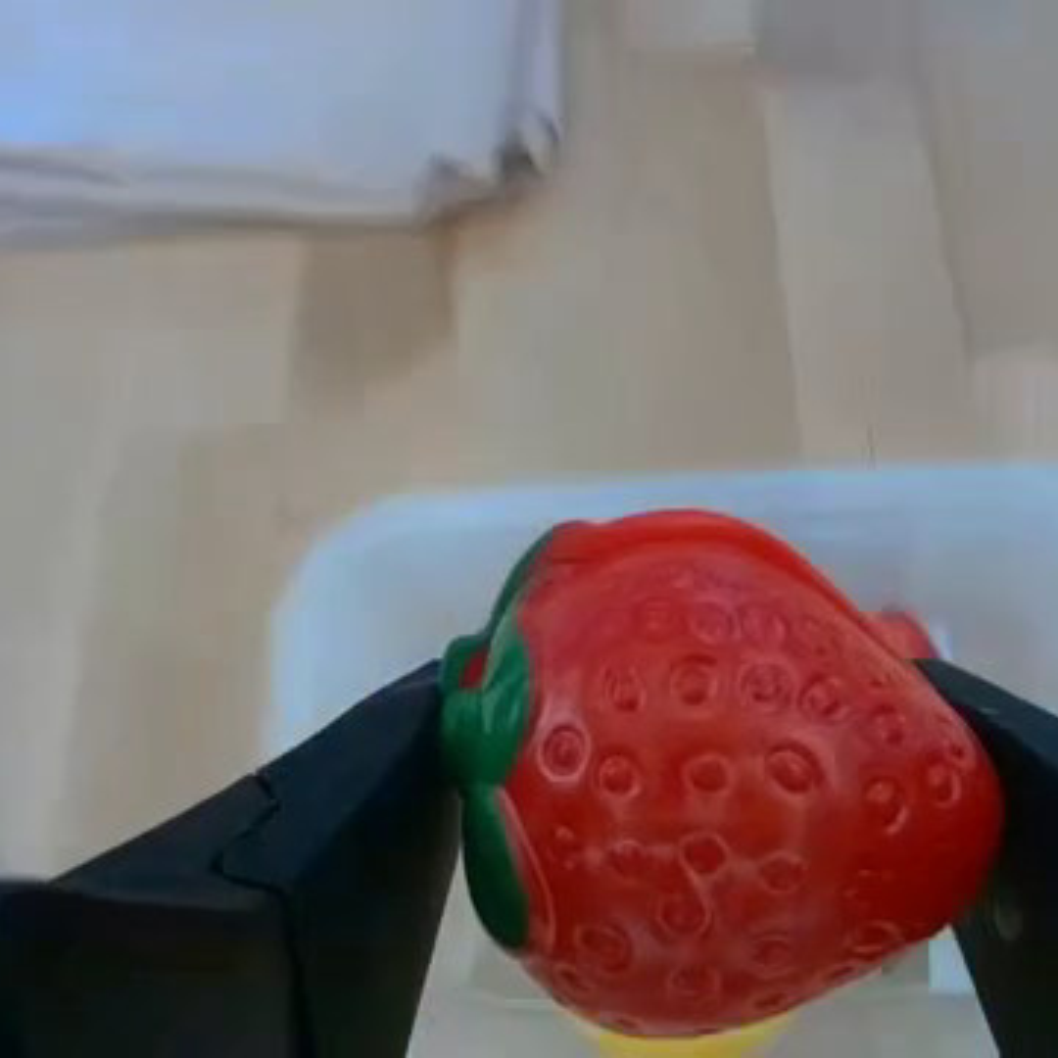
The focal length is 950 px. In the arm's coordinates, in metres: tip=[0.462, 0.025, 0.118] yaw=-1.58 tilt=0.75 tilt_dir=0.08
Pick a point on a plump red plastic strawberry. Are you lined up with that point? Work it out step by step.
Plump red plastic strawberry: at (718, 771)
Where the gripper would land if it went straight down: (696, 704)
Error right in the image ≈ 0.001 m
Error up in the image ≈ -0.013 m
Image right, in the arm's axes = (cos(yaw), sin(yaw)) = (cos(-1.58), sin(-1.58)) = (-0.009, -1.000)
Image up, in the arm's axes = (-sin(yaw), cos(yaw)) = (1.000, -0.009)
Move = error right × image right + error up × image up = 0.001 × (-0.009, -1.000) + (-0.013) × (1.000, -0.009) = (-0.013, -0.001) m
New position = tip + move = (0.462, 0.025) + (-0.013, -0.001) = (0.449, 0.024) m
Distance to move = √((-0.013)² + (-0.001)²) = 0.013 m
Lined up (within 0.02 m)? 0.013 < 0.02, so yes
